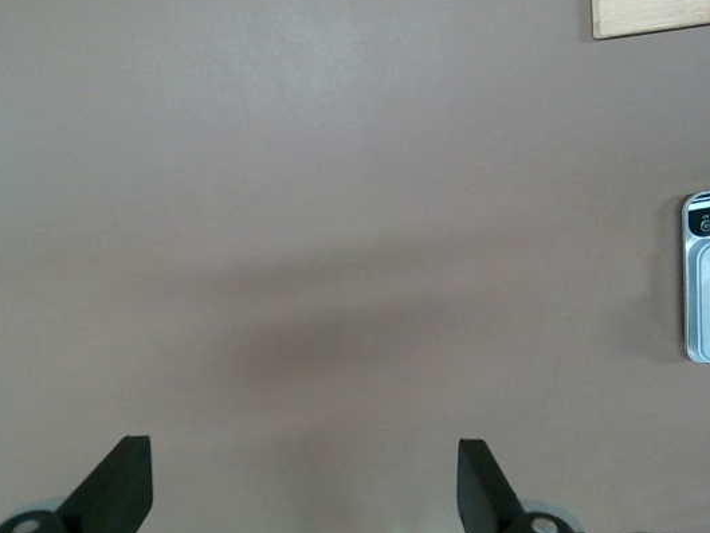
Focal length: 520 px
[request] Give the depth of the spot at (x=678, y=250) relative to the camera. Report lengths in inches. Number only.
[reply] 23.9
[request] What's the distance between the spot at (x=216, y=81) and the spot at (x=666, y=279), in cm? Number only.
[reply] 55.5
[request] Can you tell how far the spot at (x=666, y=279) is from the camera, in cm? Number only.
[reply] 61.4
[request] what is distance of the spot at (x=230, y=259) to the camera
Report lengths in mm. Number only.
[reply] 578
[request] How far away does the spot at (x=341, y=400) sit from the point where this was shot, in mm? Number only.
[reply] 625
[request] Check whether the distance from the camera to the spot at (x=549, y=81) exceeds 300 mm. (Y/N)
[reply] Y
